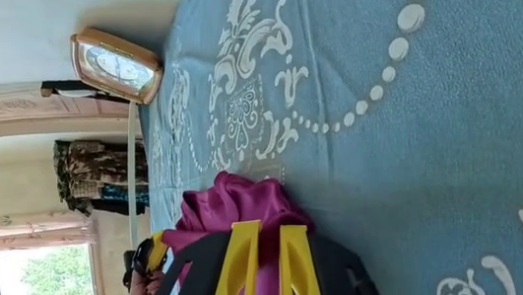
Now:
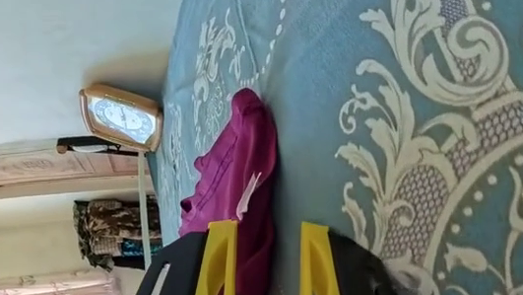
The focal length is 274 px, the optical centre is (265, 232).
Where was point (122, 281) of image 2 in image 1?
[100, 225]
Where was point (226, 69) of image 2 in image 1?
[268, 76]
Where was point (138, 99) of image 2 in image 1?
[136, 49]
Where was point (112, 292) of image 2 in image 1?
[89, 236]
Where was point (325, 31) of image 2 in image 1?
[458, 166]
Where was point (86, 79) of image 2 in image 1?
[79, 23]
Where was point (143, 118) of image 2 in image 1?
[140, 70]
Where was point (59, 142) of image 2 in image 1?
[44, 85]
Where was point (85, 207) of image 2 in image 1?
[66, 148]
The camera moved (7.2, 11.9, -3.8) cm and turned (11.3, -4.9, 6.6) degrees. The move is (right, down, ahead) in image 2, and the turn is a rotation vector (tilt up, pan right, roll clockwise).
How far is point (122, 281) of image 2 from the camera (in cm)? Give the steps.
Match in image 1: (100, 225)
Lens distortion: too large to triangulate
Estimated depth ≈ 332.9 cm
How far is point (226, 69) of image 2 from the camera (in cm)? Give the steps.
Match in image 1: (268, 76)
Lens distortion: too large to triangulate
Estimated depth ≈ 36.9 cm
